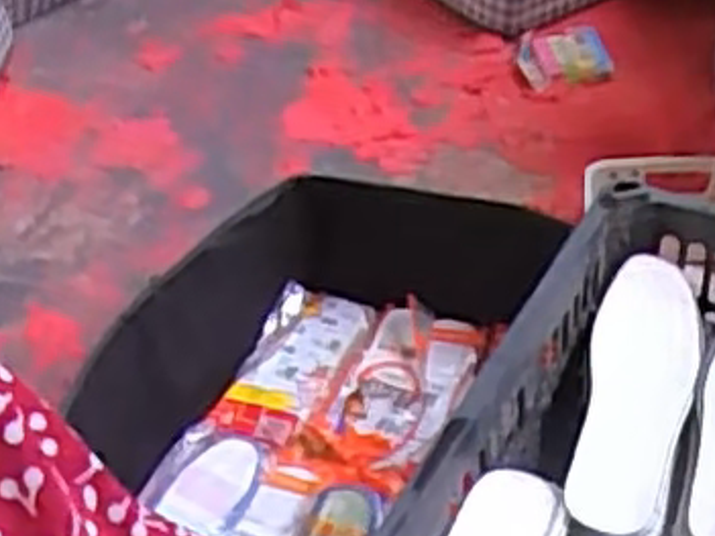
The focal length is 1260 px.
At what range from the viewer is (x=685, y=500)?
2.508ft

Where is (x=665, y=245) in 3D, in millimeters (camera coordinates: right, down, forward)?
(224, -16, 914)

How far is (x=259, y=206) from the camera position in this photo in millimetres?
1116

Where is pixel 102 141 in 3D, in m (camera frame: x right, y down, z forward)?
(-0.320, -0.159, 1.587)

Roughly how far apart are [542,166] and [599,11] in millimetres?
306

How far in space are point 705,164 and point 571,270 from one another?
442 mm

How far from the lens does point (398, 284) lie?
45.31 inches

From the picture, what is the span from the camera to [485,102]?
1.570 metres

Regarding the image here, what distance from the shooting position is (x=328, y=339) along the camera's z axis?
3.751 ft

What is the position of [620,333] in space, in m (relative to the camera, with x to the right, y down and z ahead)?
(0.191, 0.047, 0.911)

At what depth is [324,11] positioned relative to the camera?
184.8cm

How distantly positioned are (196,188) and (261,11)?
0.435 meters

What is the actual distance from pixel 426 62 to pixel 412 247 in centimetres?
64.1

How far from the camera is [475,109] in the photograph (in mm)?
1565

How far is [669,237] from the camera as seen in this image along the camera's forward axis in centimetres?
91.0

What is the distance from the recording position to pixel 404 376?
43.07 inches

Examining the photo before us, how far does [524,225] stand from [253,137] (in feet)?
1.660
